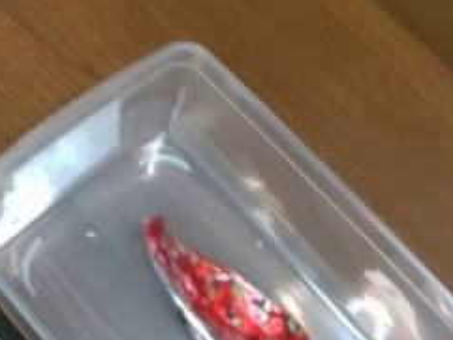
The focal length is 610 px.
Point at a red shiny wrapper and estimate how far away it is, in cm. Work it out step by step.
Location: (260, 335)
Opposite edges: (195, 316), (233, 272)
Size in pixels = √((233 - 195)² + (316 - 272)²) = 58 px
Physical size ≈ 3.9 cm
Distance = focal length × physical size / size in pixels = 610 × 3.9 / 58 = 41.0 cm
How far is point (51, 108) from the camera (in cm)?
46.1
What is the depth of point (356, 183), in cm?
49.0
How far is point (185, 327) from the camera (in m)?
0.42
